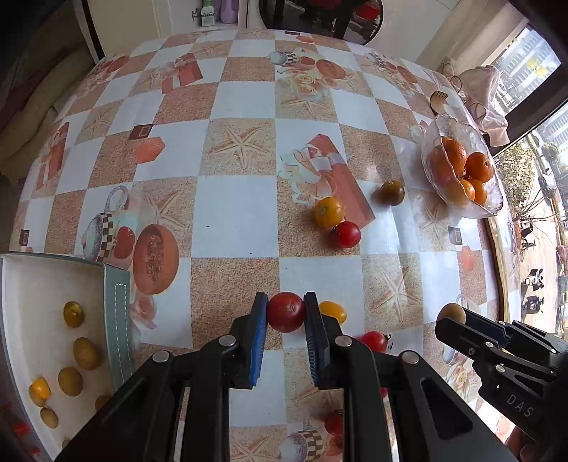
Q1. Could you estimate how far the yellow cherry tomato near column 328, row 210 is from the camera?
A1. 15.2 centimeters

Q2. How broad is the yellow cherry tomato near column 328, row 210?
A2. 2.3 centimeters

